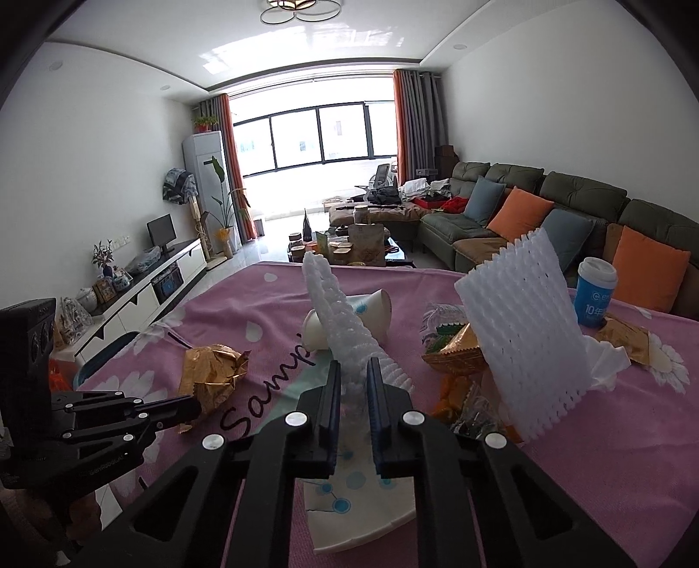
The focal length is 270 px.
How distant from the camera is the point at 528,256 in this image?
121mm

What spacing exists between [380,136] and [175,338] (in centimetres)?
506.2

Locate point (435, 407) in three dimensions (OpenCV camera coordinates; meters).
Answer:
(0.063, 0.079, 0.187)

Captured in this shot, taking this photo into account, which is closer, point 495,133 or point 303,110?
point 495,133

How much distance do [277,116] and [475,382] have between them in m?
5.28

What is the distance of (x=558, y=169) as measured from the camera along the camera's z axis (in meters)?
1.34

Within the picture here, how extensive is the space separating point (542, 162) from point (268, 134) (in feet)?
14.48

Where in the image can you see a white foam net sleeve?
(332, 315)

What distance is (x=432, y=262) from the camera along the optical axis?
2139 millimetres

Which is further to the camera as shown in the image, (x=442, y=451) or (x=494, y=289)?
(x=494, y=289)

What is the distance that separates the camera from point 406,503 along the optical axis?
4.14 inches

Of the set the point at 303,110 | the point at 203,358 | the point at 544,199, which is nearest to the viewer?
the point at 203,358

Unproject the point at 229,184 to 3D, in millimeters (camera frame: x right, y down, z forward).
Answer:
(-1682, -1628, 3146)

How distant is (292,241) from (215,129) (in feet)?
9.29

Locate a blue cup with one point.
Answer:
[594, 297]

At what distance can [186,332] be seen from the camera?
1.013 ft

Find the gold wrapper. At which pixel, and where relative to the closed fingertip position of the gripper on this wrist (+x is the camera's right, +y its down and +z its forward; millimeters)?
(210, 376), offset (-121, 26, 70)

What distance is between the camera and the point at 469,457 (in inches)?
2.48

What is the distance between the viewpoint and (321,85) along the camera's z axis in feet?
10.03

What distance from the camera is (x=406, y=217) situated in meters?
2.36
